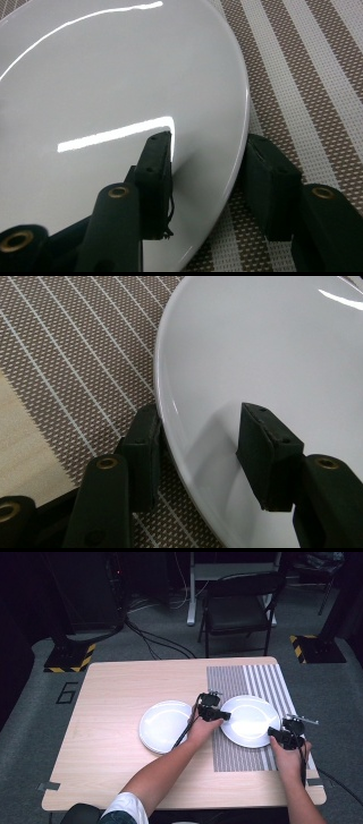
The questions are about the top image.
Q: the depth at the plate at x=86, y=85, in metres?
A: It's 0.153 metres away.
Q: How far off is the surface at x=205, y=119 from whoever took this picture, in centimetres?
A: Estimated at 9.9 centimetres.
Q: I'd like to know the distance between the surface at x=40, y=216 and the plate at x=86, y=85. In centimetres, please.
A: About 8.0 centimetres apart.
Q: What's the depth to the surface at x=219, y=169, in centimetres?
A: The depth is 8.7 centimetres.
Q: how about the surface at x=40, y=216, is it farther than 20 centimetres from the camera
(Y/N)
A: N.
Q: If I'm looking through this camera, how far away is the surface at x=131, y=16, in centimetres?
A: It's roughly 16.1 centimetres from the lens.
